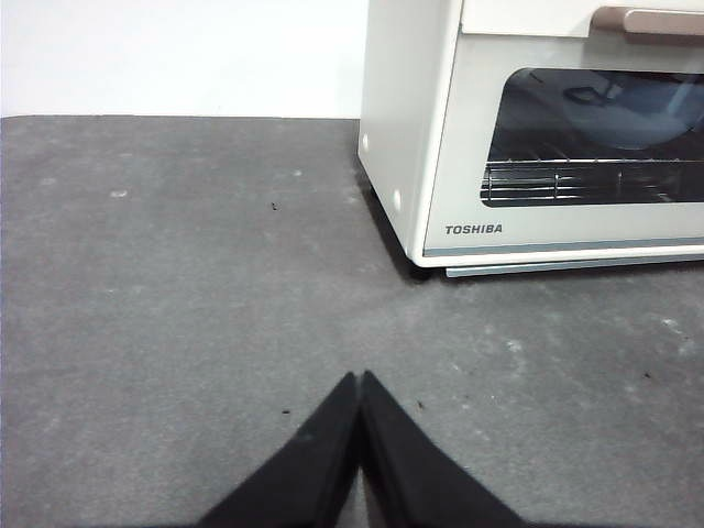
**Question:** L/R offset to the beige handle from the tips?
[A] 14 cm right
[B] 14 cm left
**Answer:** [A] 14 cm right

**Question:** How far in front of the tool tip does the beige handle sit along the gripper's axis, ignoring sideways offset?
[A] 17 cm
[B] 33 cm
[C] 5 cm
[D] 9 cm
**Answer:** [A] 17 cm

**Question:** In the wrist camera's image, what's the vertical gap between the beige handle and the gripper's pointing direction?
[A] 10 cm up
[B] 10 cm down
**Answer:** [A] 10 cm up

